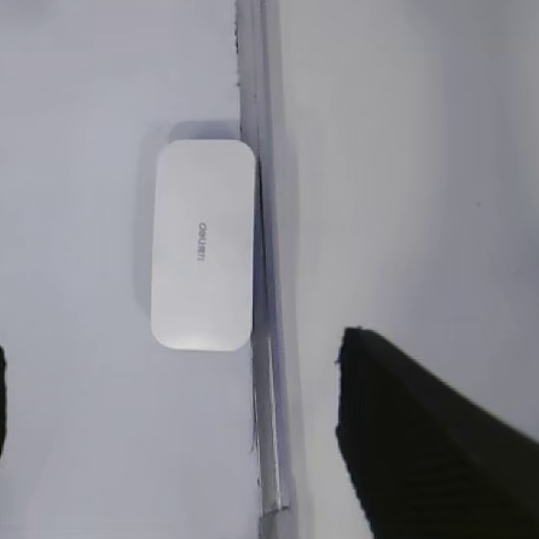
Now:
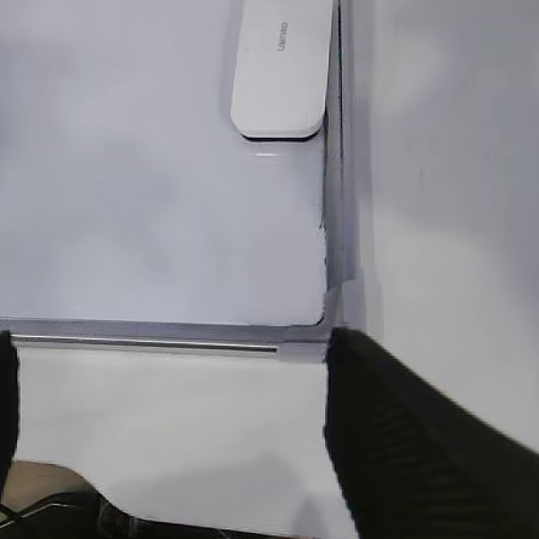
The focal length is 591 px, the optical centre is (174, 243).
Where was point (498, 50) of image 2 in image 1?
[423, 231]
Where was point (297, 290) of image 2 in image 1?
[233, 515]
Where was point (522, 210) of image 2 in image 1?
hidden
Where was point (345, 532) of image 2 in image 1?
out of view
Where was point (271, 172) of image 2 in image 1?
[198, 380]
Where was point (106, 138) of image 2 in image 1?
[16, 331]
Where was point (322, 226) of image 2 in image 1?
[253, 447]
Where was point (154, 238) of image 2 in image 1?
[82, 456]
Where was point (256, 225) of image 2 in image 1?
[188, 442]
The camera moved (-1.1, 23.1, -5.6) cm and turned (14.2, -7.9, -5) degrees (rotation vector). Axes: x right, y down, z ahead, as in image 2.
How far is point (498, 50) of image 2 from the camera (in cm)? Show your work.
Match in image 1: (423, 231)
Lens distortion: small
With the camera's turn undone = (423, 231) rotated by (-14.2, 7.9, 5) degrees = (529, 413)
Disparity in y = 413 − 50 = 363 px
Pixels from centre = 413 − 243 = 170 px
Depth = (focal length × move down − pixels from centre × move ahead) / disparity = (591 × 23.1 − 170 × (-5.6)) / 363 = (13652.1 − (-952)) / 363 = 14604.1 / 363 = 40.2 cm
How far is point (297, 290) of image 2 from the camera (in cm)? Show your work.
Match in image 1: (233, 515)
Lens distortion: small
With the camera's turn undone = (233, 515) rotated by (-14.2, 7.9, 5) degrees = (299, 739)
Disparity in y = 739 − 290 = 449 px
Pixels from centre = 739 − 243 = 496 px
Depth = (focal length × move down − pixels from centre × move ahead) / disparity = (591 × 23.1 − 496 × (-5.6)) / 449 = (13652.1 − (-2777.6)) / 449 = 16429.7 / 449 = 36.6 cm
